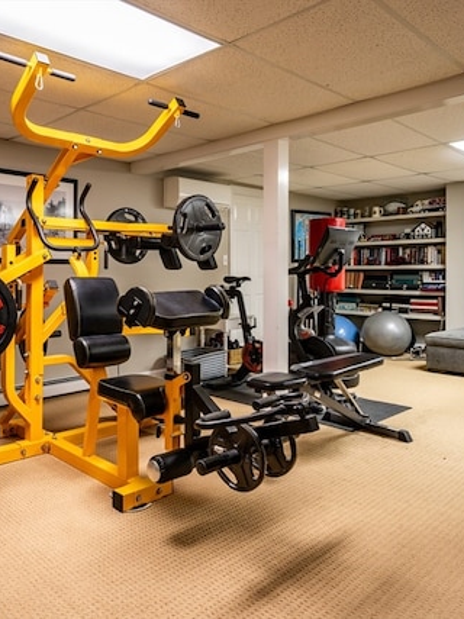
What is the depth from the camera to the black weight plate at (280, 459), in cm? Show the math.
Opposite edges: (280, 437), (280, 477)
Real size parallel to the image plane ~ 15.5 cm
Size in pixels = 477 - 437 = 40 px
Focal length ~ 520 px
Depth = focal length * real size / size in pixels = 520 * 15.5 / 40 = 201.5 cm
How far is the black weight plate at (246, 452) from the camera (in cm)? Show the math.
Opposite edges: (241, 424), (241, 492)
Real size parallel to the image plane ~ 25.6 cm
Size in pixels = 492 - 424 = 68 px
Depth = focal length * real size / size in pixels = 520 * 25.6 / 68 = 195.8 cm
